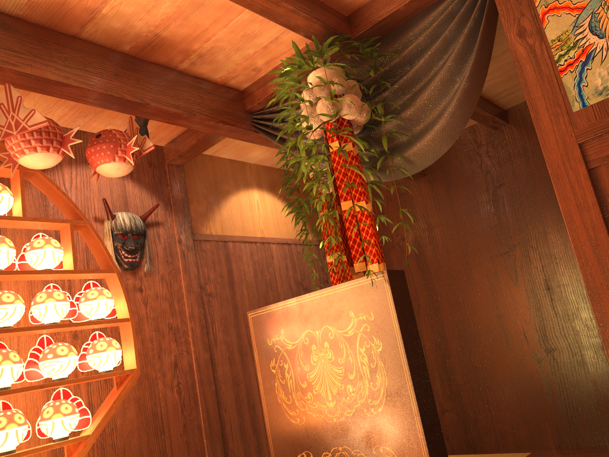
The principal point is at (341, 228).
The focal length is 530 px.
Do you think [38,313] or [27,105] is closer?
[38,313]

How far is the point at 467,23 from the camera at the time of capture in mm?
2280

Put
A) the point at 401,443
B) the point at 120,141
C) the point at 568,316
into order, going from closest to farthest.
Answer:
the point at 401,443, the point at 120,141, the point at 568,316

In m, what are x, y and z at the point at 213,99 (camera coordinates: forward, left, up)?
(2.85, 0.70, 0.70)

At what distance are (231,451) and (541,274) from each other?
2.49m

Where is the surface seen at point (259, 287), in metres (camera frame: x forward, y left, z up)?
(3.81, 0.59, -0.43)

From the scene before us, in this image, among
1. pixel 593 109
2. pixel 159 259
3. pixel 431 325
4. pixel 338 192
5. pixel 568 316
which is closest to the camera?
pixel 593 109

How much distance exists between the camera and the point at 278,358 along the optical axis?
2394mm

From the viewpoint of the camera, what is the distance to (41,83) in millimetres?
2175

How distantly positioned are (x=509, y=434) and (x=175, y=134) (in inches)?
128

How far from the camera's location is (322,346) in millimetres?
2261

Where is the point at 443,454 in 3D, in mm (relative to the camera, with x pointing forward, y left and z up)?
(2039, -398, -875)

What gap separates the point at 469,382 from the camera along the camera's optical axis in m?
4.22

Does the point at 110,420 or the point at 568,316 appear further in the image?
the point at 568,316

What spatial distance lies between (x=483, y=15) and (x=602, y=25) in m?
0.54

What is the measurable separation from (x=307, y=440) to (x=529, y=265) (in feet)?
7.86

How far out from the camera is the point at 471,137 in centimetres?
431

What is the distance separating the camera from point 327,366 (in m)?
2.23

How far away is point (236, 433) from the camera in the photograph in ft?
10.8

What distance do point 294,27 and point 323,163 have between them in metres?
0.66

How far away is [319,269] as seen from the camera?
4.38 meters

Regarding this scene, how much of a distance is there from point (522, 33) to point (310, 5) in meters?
0.93

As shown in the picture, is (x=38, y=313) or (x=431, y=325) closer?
(x=38, y=313)
